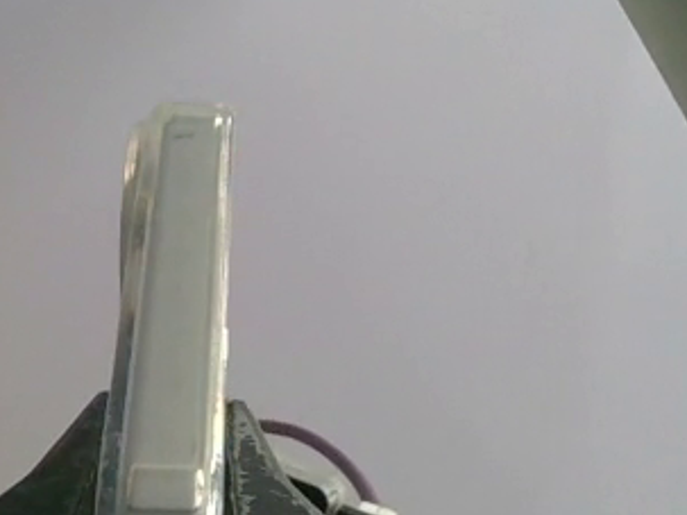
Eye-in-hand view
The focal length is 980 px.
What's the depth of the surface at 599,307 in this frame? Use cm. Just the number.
87.7
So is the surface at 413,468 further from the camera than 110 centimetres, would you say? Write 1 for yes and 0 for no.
0
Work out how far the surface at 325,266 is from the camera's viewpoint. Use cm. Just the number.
84.1
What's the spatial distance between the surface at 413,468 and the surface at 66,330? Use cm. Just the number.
31.4
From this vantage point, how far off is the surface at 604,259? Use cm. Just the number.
88.2
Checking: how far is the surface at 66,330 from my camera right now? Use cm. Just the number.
79.8
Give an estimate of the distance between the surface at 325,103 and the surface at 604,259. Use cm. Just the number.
27.9
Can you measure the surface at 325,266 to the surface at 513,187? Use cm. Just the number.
18.1
